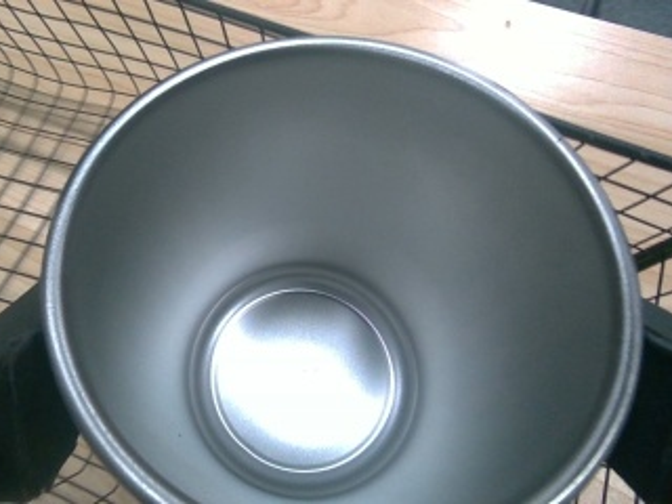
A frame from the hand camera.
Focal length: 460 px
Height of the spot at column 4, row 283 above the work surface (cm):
0.0
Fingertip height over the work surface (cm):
6.6
